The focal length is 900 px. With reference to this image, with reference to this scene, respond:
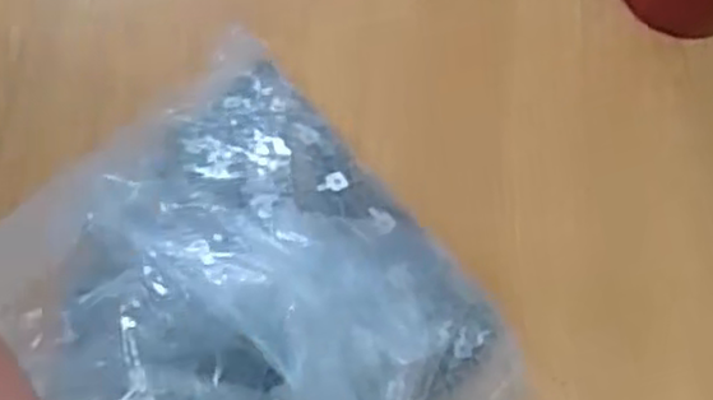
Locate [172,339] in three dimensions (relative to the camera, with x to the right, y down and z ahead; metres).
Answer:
(-0.072, 0.055, 0.353)

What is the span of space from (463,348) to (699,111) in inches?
8.51

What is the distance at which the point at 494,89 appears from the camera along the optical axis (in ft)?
1.70

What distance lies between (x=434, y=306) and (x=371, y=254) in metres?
0.04

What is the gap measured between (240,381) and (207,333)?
2.3 cm

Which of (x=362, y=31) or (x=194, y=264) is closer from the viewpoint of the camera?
(x=194, y=264)

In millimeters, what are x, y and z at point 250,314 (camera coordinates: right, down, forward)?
(-44, 47, 373)

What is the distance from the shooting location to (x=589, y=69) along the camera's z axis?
0.52 metres

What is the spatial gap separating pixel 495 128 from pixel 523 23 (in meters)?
0.07

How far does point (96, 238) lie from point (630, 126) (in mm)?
312

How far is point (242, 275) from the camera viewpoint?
382 millimetres

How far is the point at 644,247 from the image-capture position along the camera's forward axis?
0.51 m

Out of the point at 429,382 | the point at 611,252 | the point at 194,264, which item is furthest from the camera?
the point at 611,252

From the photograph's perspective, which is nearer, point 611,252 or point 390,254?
point 390,254

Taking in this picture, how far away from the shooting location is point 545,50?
522 millimetres

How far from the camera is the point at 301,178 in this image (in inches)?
17.28

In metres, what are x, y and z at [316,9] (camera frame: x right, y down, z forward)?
(-0.024, -0.117, 0.545)

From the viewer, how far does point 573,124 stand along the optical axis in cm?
51.7

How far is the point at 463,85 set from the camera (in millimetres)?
520

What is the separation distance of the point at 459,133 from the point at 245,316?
0.657 feet

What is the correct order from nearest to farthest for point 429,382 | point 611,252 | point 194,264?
point 194,264 < point 429,382 < point 611,252

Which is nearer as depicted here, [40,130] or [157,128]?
[157,128]

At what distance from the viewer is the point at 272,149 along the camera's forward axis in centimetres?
45.0
